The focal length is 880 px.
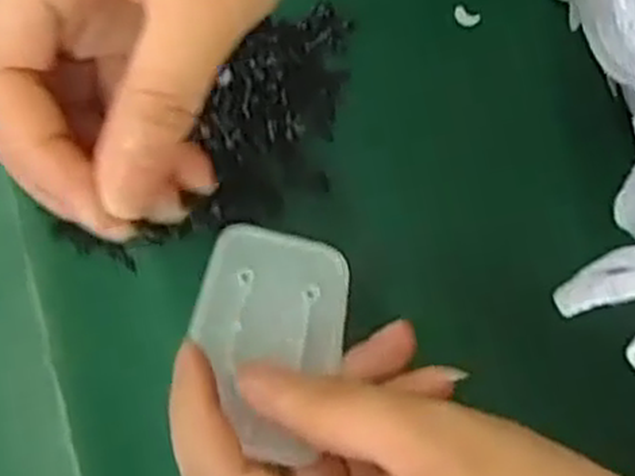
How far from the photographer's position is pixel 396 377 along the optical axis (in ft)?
0.86

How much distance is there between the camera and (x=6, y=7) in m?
0.20

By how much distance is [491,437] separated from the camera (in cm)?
22.8

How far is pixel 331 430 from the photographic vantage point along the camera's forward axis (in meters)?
0.23

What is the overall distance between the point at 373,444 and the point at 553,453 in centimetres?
4.6

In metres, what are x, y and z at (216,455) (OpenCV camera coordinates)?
(-0.025, 0.053, 0.223)

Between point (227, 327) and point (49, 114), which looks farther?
point (227, 327)

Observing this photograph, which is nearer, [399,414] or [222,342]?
[399,414]

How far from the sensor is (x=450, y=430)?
22.8 centimetres

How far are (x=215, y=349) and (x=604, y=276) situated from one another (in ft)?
0.37

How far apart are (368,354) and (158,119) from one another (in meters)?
0.10

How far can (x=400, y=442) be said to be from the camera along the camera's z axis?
22.5cm

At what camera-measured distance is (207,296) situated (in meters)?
0.27

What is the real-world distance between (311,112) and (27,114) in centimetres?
15.2

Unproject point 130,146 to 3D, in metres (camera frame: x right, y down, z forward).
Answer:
(-0.046, -0.022, 0.215)

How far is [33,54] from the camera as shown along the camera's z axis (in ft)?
0.68

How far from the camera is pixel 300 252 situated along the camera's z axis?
0.28m

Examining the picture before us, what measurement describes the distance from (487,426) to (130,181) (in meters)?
0.11

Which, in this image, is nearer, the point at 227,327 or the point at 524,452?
the point at 524,452

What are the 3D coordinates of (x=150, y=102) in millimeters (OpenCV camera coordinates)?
(-40, -33, 212)

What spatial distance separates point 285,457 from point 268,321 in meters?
0.04
